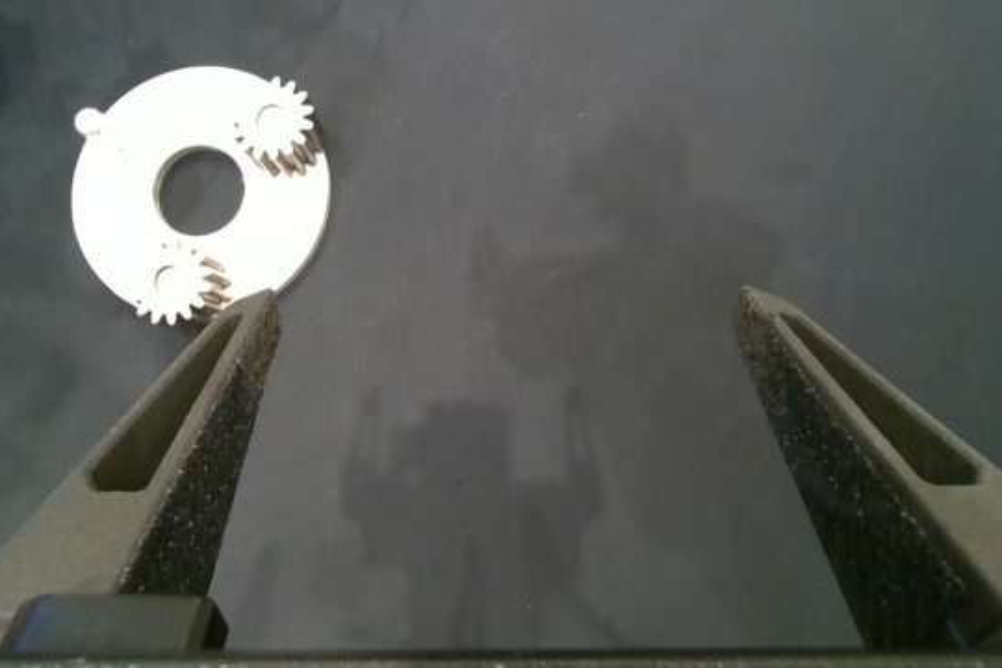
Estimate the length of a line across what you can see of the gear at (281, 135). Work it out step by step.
True size ≈ 4.0 cm
Edges: (260, 163), (308, 102)
Apparent size = √((308 - 260)² + (163 - 102)²) = 78 px
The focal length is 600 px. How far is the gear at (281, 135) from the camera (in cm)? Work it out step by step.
Depth = focal length × true size / apparent size = 600 × 4.0 / 78 = 30.8 cm
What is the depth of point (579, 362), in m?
0.31
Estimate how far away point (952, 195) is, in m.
0.31
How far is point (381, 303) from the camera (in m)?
0.32
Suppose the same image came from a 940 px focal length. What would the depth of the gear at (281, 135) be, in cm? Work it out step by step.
Depth = focal length × true size / apparent size = 940 × 4.0 / 78 = 48.2 cm
